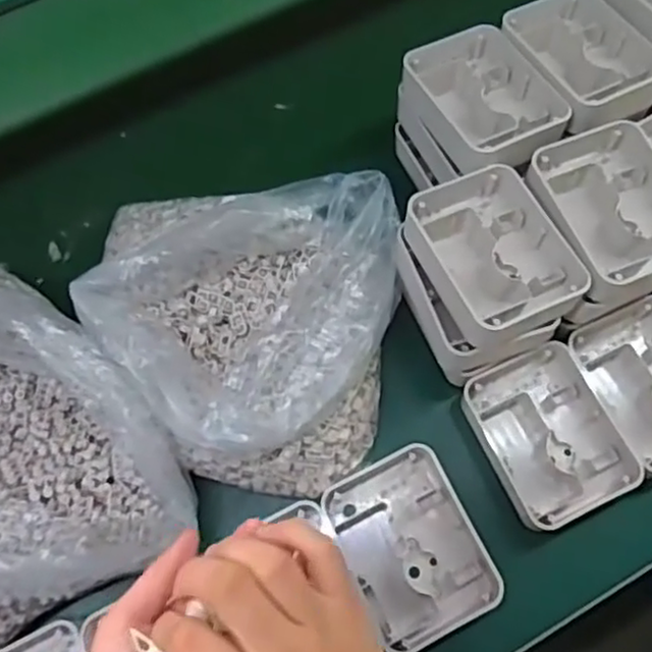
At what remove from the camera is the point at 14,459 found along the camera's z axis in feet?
1.81

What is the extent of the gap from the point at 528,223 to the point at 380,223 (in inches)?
4.79

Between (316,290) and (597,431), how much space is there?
0.26 metres

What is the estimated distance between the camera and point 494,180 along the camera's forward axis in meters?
0.55

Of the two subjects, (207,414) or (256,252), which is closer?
(207,414)

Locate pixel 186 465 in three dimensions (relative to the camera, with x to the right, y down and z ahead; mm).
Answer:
(-109, 108, 558)

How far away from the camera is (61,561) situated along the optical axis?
50.7 centimetres

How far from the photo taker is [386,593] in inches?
21.78

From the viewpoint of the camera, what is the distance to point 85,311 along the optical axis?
54.3 centimetres

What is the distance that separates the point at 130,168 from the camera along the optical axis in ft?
2.50

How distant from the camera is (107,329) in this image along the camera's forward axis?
540 mm

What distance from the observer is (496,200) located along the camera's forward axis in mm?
564

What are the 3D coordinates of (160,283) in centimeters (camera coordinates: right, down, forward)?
(-14.5, -3.8, 60.4)

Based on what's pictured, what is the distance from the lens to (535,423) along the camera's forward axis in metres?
0.58

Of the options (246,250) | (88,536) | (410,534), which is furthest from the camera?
(246,250)

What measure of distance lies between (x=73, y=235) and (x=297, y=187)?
25.0 cm

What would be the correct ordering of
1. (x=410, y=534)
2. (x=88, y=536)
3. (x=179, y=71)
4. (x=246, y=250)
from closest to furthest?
(x=88, y=536), (x=410, y=534), (x=246, y=250), (x=179, y=71)

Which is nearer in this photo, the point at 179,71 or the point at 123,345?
the point at 123,345

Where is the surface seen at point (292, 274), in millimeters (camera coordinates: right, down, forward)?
(-30, -48, 624)

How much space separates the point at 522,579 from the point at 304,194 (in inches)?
14.44

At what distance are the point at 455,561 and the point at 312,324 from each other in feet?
0.73

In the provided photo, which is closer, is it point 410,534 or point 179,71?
point 410,534

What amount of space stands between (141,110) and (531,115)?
419 mm
